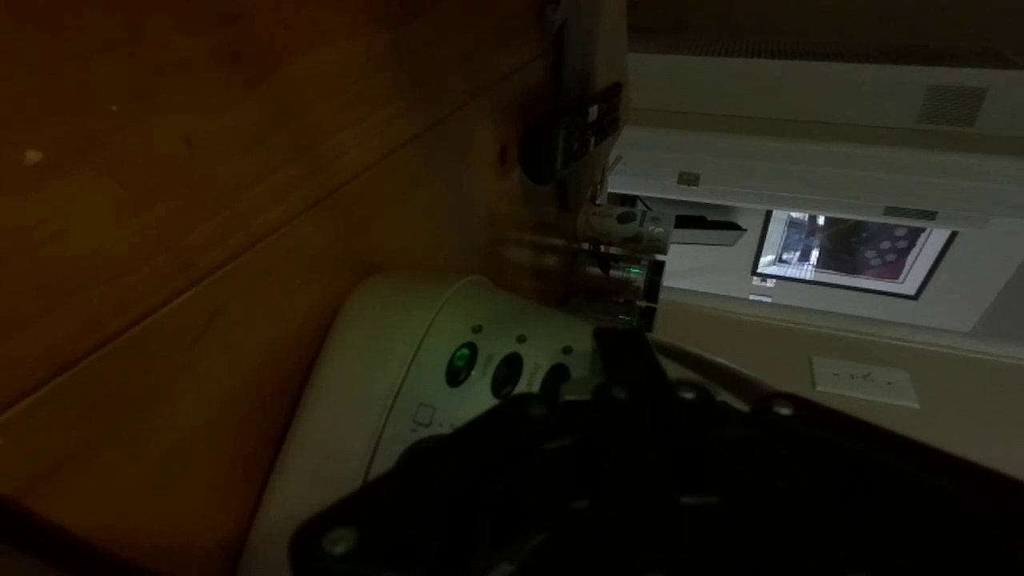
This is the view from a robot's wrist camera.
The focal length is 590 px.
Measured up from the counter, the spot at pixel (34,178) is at 0.000 meters.
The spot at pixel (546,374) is 0.086 meters above the counter.
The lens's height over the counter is 0.132 meters.
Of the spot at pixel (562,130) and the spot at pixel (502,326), the spot at pixel (502,326) is higher.
